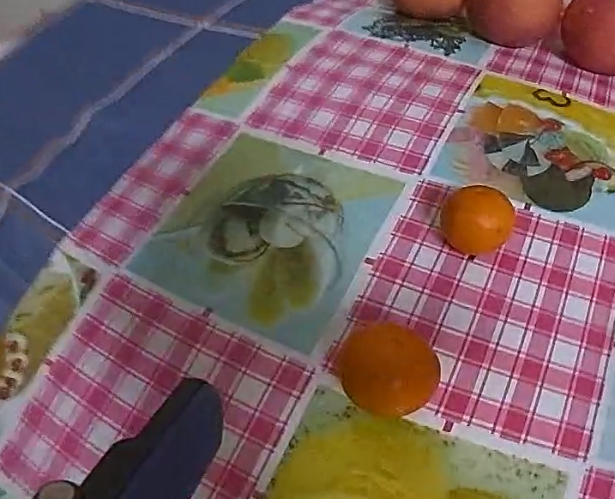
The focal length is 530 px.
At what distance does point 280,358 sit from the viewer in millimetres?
233

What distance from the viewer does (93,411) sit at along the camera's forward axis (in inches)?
8.91

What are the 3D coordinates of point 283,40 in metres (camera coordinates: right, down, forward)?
(-0.024, -0.158, 0.384)

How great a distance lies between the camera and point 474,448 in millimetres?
196

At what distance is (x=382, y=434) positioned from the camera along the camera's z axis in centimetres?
20.6

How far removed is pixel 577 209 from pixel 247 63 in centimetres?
25.3

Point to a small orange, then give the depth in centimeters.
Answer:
(388, 367), 19.4 centimeters

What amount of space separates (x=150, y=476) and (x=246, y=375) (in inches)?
5.81

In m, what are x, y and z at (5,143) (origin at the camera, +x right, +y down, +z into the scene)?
(-0.243, -0.077, 0.360)

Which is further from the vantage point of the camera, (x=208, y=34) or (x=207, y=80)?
(x=208, y=34)

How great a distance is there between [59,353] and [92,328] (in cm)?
2.3

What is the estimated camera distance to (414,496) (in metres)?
0.189

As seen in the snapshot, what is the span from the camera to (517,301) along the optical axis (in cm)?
23.4

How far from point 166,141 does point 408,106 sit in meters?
0.158

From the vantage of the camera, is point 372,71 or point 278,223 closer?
point 278,223

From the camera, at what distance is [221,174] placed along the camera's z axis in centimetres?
30.8

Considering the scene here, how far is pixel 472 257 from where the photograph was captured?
0.828 feet
